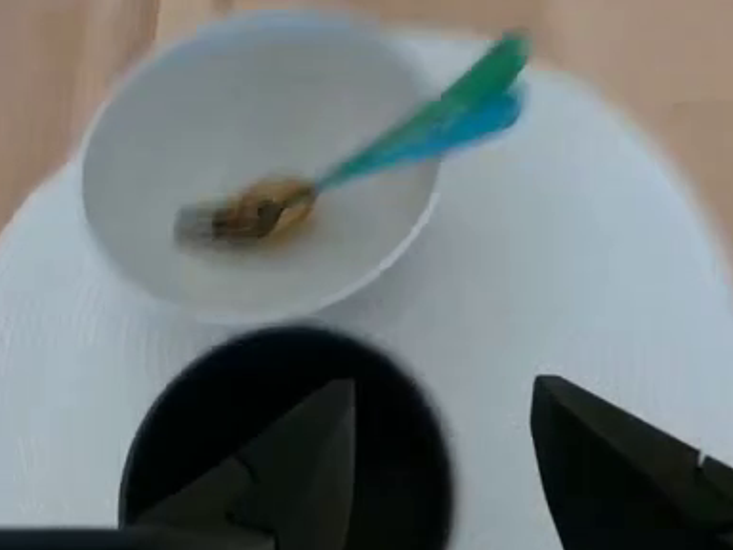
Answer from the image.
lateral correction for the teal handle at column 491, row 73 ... right
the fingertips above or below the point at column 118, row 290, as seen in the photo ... below
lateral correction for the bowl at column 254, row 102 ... left
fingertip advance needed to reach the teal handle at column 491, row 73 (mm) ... 136
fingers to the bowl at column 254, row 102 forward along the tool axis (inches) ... 7.7
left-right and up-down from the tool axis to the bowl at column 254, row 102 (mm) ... left by 68 and up by 40
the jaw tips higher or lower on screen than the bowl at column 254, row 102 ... lower
